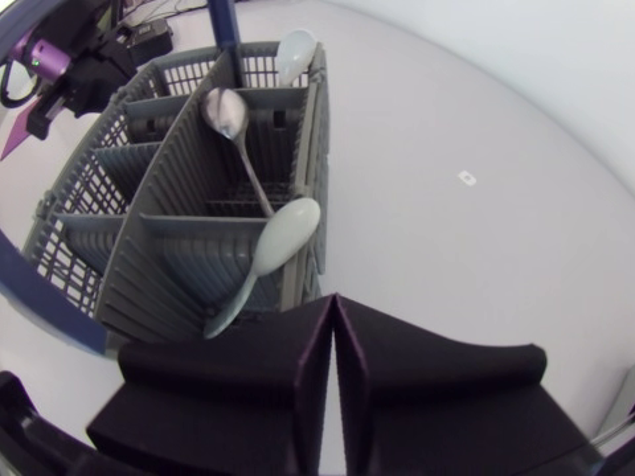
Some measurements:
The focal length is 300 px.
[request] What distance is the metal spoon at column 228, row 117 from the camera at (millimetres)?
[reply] ~160 mm.
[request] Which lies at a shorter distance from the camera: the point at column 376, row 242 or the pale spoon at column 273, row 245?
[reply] The pale spoon at column 273, row 245.
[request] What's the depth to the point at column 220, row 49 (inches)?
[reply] ~7.6 in.
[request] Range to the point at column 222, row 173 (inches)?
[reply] ~8.5 in.
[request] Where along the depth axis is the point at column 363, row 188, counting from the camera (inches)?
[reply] ~10.5 in.
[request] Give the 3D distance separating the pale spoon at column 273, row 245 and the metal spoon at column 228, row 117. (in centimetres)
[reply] ~9.4 cm.
